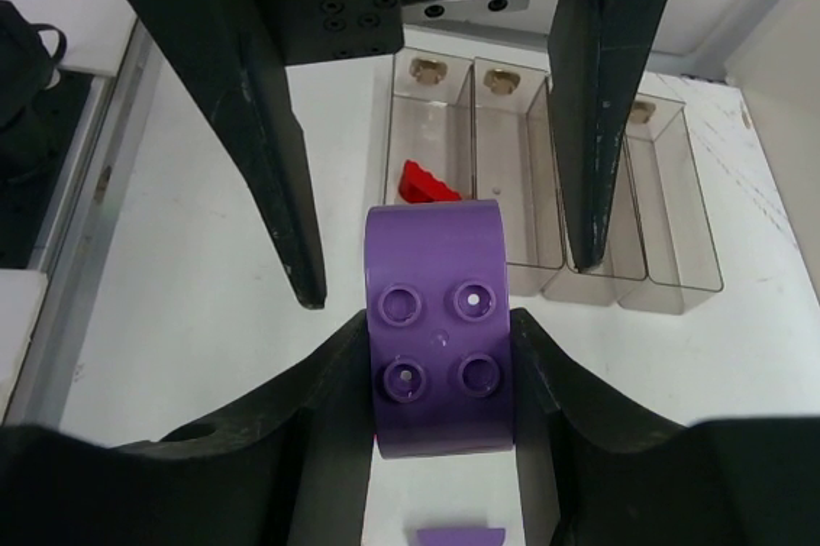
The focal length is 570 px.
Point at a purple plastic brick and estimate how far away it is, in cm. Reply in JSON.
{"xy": [432, 255], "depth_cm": 13.1}
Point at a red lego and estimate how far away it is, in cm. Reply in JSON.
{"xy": [420, 187], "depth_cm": 51.9}
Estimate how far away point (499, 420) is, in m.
0.130
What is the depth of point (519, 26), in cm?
78.8
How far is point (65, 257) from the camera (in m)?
0.443
